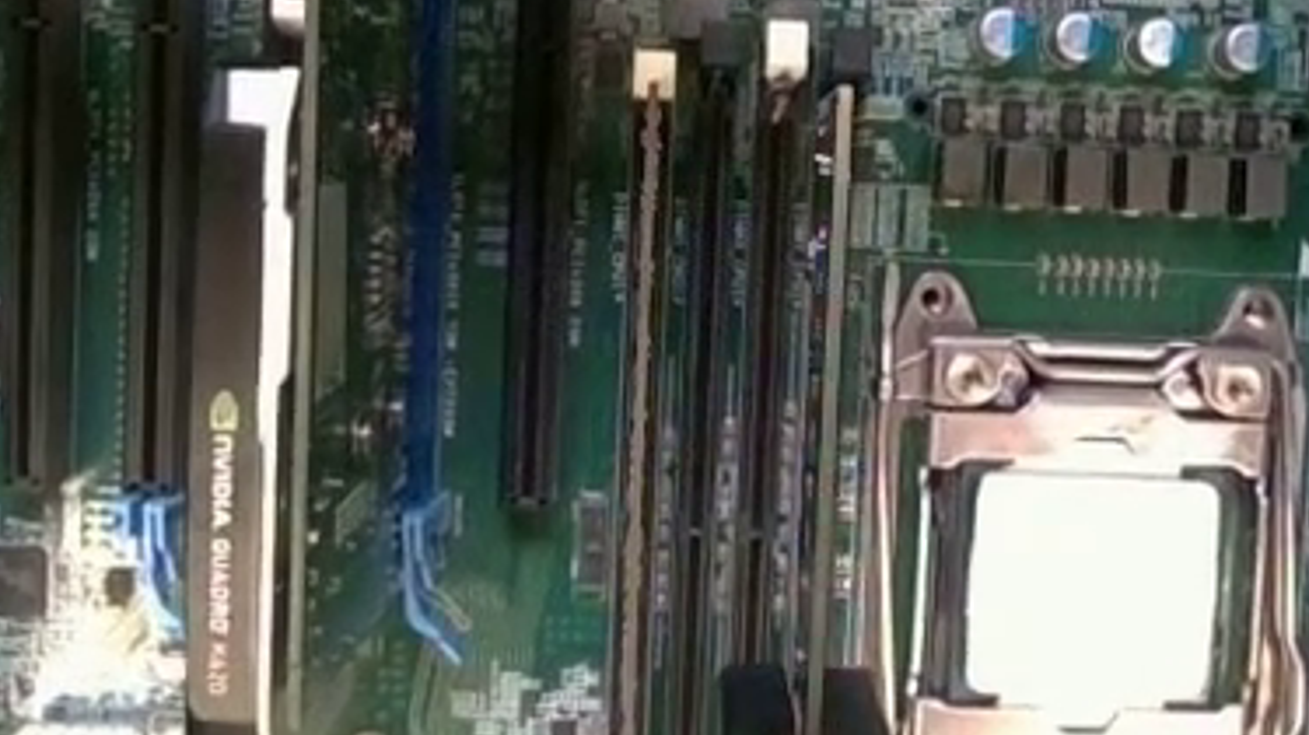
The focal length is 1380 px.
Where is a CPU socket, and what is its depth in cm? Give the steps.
Location: (1104, 666)
Opposite edges: (915, 563), (1296, 563)
Size in the image = 1296 - 915 = 381 px
True size ≈ 6.7 cm
Distance = focal length · true size / size in the image = 1380 · 6.7 / 381 = 24.3 cm
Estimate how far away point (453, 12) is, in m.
0.230
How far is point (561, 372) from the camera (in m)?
0.232
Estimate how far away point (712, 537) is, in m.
0.234
